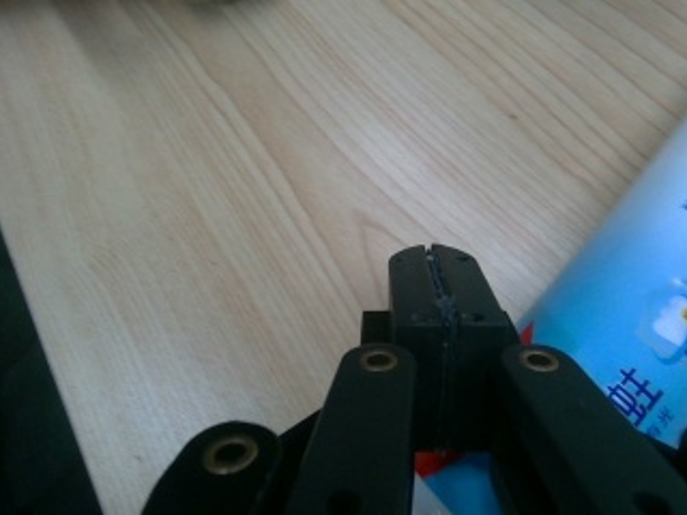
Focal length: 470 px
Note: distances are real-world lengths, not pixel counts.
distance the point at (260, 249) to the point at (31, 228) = 84mm
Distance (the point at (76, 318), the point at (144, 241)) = 31mm
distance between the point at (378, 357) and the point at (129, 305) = 102mm
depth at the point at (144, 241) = 155mm
